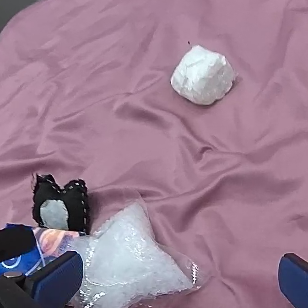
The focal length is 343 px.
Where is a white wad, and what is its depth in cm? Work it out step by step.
Position in the image: (203, 76)
Edge pixels: (178, 62), (229, 91)
Size in pixels = √((229 − 178)² + (91 − 62)²) = 59 px
Physical size ≈ 4.5 cm
Distance from the camera = focal length × physical size / size in pixels = 343 × 4.5 / 59 = 26.2 cm
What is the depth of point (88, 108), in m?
0.315
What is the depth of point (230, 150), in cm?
22.7
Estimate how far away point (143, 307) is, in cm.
20.1
